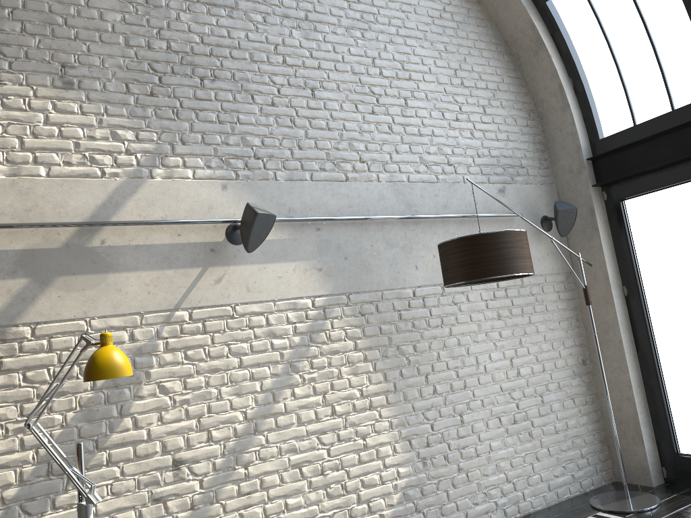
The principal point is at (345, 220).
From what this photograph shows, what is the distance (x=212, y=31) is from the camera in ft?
13.1

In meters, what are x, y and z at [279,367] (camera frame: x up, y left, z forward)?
(-0.91, 0.41, 3.69)

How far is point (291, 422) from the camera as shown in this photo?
3641mm

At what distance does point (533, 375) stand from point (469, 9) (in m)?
3.16

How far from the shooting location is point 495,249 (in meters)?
3.48

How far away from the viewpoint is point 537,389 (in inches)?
184

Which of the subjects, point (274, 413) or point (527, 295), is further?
point (527, 295)

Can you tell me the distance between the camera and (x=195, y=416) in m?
3.38

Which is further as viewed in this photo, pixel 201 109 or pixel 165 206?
pixel 201 109

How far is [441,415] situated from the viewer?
4.18 metres

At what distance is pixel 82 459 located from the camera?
263 centimetres

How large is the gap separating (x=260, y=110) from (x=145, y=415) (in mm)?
2030

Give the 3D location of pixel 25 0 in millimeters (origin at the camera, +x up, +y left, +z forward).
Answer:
(1266, 1839, 3437)

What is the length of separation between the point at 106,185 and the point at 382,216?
72.8 inches

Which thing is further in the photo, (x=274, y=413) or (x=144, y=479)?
(x=274, y=413)

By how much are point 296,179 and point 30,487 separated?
2288mm

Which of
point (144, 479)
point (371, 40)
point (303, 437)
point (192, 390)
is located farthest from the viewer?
point (371, 40)

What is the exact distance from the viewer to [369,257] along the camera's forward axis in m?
4.19

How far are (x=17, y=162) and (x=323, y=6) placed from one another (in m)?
2.42

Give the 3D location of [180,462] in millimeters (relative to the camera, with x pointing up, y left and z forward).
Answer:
(-1333, 908, 3286)

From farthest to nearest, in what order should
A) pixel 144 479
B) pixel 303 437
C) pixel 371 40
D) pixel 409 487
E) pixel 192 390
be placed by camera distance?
pixel 371 40 → pixel 409 487 → pixel 303 437 → pixel 192 390 → pixel 144 479

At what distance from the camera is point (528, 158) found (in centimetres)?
523

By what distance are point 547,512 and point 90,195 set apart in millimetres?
3807
